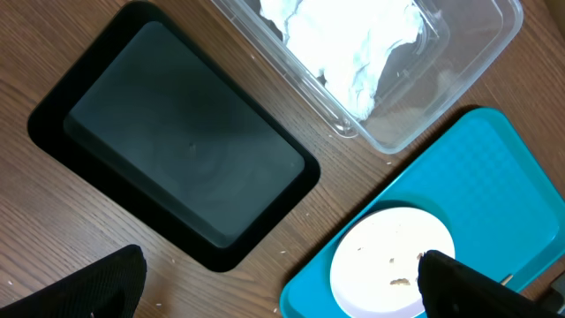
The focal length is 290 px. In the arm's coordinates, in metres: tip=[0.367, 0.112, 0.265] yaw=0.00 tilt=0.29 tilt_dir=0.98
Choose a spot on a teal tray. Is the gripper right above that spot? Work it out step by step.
Teal tray: pixel (475, 180)
Spot straight below the gripper: (247, 142)
Gap right in the picture: about 0.329 m
Gap up in the picture: about -0.060 m
Picture right, in the arm's axes = (cos(yaw), sin(yaw)) = (cos(0.00), sin(0.00)) = (1.000, 0.000)
Picture up, in the arm's axes = (-sin(yaw), cos(yaw)) = (0.000, 1.000)
Move = gap right * picture right + gap up * picture up = 0.329 * (1.000, 0.000) + (-0.060) * (0.000, 1.000) = (0.329, -0.060) m
Target = tip + move = (0.367, 0.112) + (0.329, -0.060) = (0.696, 0.052) m
Length of the move = sqrt(0.329^2 + (-0.060)^2) = 0.334 m
Lined up (within 0.02 m)? 0.334 >= 0.02, so no
